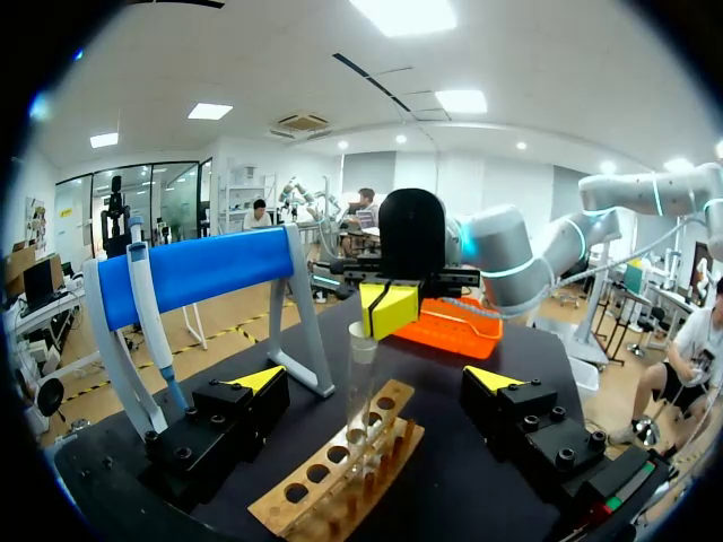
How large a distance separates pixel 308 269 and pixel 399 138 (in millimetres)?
3215

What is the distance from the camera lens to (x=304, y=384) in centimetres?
38.9

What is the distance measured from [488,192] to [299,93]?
4.10m

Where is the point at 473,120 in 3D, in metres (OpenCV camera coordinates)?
(1.571, -2.508, 2.846)

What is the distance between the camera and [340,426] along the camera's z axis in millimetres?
308

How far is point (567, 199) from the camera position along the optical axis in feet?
11.88

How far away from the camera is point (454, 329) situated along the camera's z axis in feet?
1.58

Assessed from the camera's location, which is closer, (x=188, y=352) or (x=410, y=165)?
(x=188, y=352)

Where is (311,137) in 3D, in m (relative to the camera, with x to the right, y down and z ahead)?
(-1.272, -3.023, 4.227)

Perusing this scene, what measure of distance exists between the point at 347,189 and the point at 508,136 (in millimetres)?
4371

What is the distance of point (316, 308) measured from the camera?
2489mm

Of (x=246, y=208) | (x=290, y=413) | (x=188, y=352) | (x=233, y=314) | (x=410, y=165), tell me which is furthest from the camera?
(x=410, y=165)

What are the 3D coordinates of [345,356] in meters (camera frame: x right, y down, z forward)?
(-0.057, 0.156, 0.485)

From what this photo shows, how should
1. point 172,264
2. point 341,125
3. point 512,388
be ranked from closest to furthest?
point 512,388 → point 172,264 → point 341,125

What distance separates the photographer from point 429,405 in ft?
1.16

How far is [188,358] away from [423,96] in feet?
12.40

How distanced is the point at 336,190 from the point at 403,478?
6687mm

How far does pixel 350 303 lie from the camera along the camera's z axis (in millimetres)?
750

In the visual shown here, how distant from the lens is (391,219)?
0.23 metres

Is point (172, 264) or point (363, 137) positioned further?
point (363, 137)

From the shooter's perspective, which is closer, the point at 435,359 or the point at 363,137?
the point at 435,359

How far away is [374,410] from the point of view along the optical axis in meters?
0.25

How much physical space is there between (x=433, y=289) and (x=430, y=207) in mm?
78
